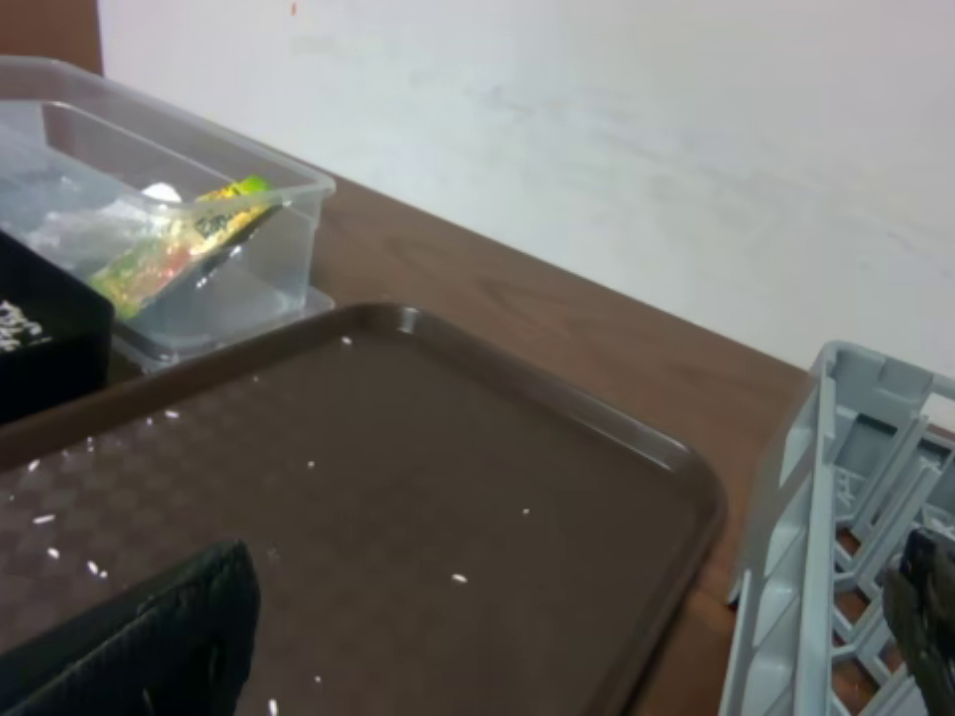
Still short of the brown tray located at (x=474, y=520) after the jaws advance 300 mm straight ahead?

no

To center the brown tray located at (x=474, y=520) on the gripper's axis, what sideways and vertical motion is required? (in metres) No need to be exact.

left by 0.05 m, down by 0.15 m

